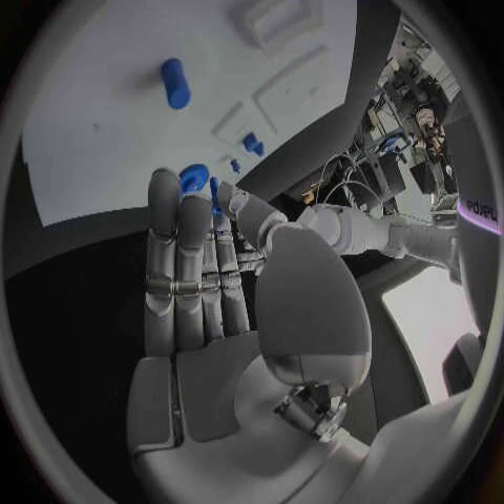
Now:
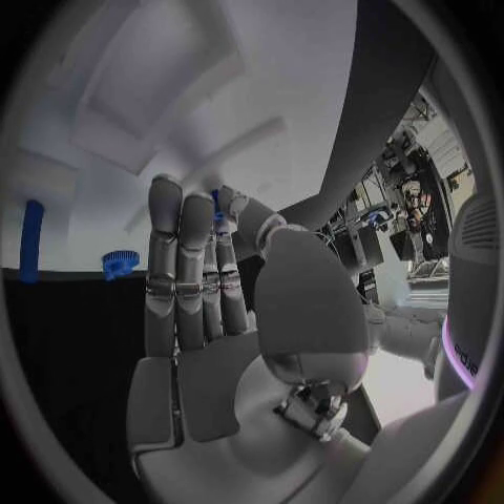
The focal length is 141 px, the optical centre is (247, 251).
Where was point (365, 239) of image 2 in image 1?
[386, 167]
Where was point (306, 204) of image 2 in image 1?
[334, 116]
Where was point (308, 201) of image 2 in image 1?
[335, 112]
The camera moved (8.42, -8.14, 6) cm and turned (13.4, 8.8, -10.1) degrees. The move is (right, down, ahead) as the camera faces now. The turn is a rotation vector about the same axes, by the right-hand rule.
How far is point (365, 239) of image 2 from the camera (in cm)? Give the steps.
In image 1: (386, 167)
Lens distortion: too large to triangulate
Depth ≈ 98.8 cm
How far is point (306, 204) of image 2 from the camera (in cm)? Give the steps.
In image 1: (334, 116)
Lens distortion: too large to triangulate
Depth ≈ 25.7 cm
